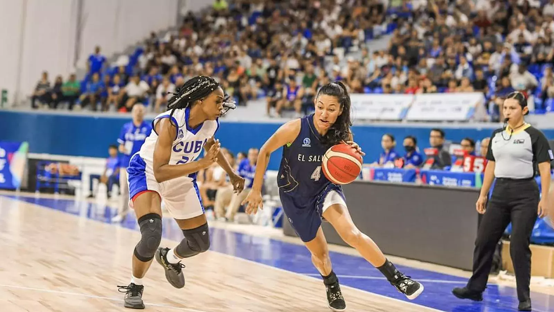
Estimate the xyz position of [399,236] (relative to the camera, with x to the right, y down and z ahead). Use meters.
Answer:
(1.72, 1.13, 9.94)

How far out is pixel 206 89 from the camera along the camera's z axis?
5410mm

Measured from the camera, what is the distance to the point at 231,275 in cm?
755

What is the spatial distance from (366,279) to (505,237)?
7.32 feet

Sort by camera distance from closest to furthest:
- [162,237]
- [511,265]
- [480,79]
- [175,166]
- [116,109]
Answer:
[175,166] < [511,265] < [162,237] < [480,79] < [116,109]

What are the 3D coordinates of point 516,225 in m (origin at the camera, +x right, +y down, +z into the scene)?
(2.15, 0.62, 6.35)

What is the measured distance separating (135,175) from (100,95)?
17880 millimetres

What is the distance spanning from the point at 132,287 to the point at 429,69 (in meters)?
12.3

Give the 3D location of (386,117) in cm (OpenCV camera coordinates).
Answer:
(241, -86, 1560)

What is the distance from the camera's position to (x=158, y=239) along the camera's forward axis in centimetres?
523

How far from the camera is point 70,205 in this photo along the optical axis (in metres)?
16.1

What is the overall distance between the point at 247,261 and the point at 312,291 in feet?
6.91

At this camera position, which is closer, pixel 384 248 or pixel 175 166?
pixel 175 166

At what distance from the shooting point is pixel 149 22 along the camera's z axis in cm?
2819

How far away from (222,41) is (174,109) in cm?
1895

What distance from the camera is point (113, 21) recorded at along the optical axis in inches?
1080

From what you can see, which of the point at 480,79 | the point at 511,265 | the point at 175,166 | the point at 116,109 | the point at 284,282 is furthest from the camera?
the point at 116,109

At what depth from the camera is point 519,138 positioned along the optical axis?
6.45 metres

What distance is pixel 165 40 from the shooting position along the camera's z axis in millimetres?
26172

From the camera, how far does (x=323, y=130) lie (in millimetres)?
5590

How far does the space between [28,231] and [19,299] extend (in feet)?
17.7

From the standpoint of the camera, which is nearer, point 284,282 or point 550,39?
point 284,282

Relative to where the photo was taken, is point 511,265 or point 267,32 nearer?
point 511,265
